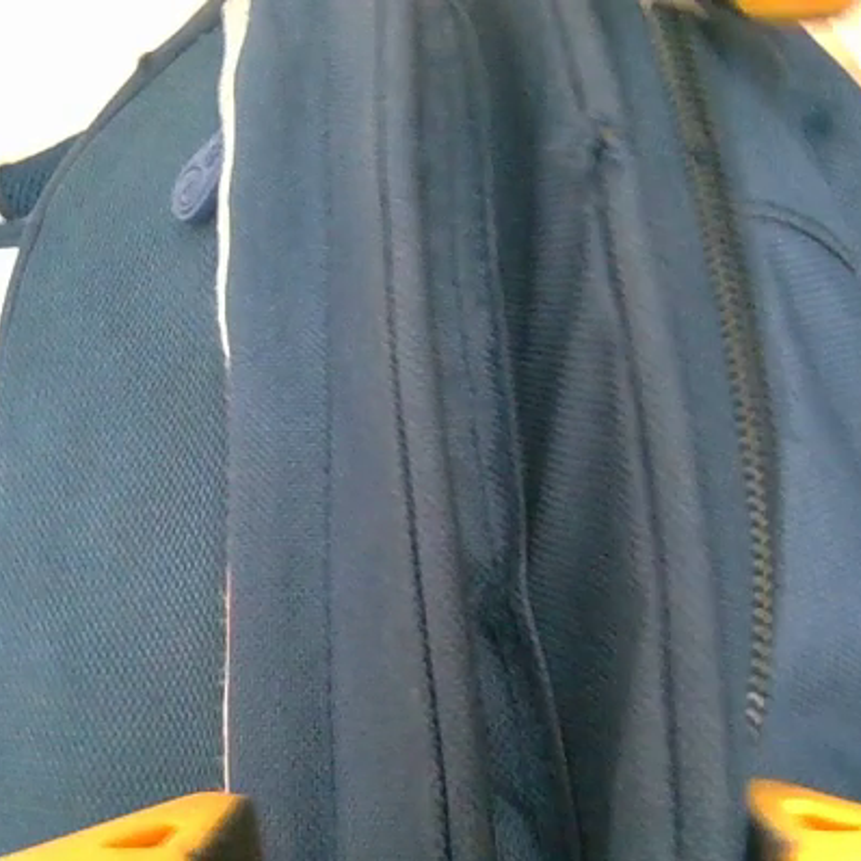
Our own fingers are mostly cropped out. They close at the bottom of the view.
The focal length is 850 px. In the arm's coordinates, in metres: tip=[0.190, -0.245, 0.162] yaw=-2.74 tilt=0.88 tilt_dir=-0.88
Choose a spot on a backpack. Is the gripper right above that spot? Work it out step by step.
Backpack: pixel (537, 433)
Where the gripper would land: (476, 821)
Error right in the image ~ 0.012 m
Error up in the image ~ 0.037 m
Image right, in the arm's axes = (cos(yaw), sin(yaw)) = (cos(-2.74), sin(-2.74)) = (-0.920, -0.391)
Image up, in the arm's axes = (-sin(yaw), cos(yaw)) = (0.391, -0.920)
Move = error right * image right + error up * image up = 0.012 * (-0.920, -0.391) + 0.037 * (0.391, -0.920) = (0.003, -0.039) m
Goal = tip + move = (0.190, -0.245) + (0.003, -0.039) = (0.193, -0.284) m
Length of the move = sqrt(0.003**2 + (-0.039)**2) = 0.039 m
Lined up (within 0.02 m)? 0.039 >= 0.02, so no
